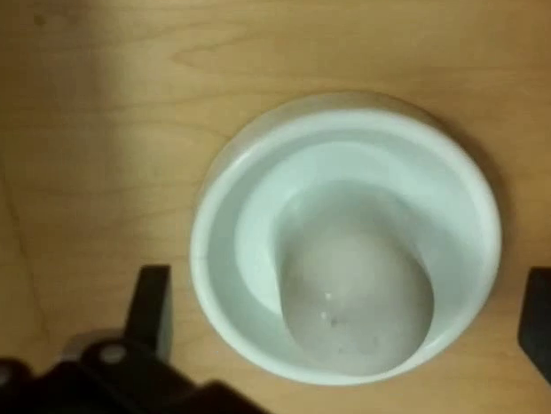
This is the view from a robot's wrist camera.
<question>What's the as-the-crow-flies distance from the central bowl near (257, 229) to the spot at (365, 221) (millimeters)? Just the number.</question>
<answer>37</answer>
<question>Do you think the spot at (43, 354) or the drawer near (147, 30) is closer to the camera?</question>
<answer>drawer near (147, 30)</answer>
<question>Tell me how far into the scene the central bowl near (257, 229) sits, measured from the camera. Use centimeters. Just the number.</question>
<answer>21.7</answer>
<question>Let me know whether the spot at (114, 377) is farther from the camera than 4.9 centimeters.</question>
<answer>yep</answer>
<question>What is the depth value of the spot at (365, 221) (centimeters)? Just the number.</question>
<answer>20.2</answer>
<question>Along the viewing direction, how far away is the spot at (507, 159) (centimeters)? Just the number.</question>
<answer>23.1</answer>
